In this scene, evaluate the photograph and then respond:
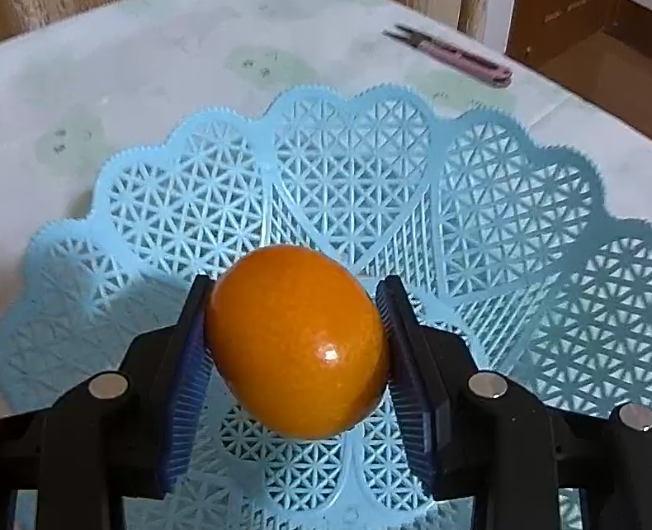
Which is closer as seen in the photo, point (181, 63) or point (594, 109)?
point (594, 109)

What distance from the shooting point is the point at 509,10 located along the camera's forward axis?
1274 mm

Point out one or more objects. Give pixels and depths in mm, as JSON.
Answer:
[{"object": "light blue lattice basket", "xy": [547, 201], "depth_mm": 183}]

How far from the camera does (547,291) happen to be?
180 millimetres

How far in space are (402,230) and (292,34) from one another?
0.20 metres

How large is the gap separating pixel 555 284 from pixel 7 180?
279 mm

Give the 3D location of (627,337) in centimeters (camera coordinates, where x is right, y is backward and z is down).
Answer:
(10.2, -15.0, 2.9)

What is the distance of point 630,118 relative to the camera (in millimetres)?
1500

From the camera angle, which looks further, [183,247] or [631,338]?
[183,247]

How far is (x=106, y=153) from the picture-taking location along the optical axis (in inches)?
10.17

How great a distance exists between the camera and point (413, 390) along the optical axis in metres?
0.09

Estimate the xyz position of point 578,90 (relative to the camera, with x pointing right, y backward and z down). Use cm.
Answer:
(91.5, -157.5, -57.9)

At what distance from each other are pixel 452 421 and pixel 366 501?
0.09m

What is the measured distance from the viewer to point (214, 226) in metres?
0.20

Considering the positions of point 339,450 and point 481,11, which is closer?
point 339,450

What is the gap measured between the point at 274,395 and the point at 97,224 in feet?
0.34

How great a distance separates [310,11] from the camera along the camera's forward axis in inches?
14.19

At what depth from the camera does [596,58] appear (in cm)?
174.2
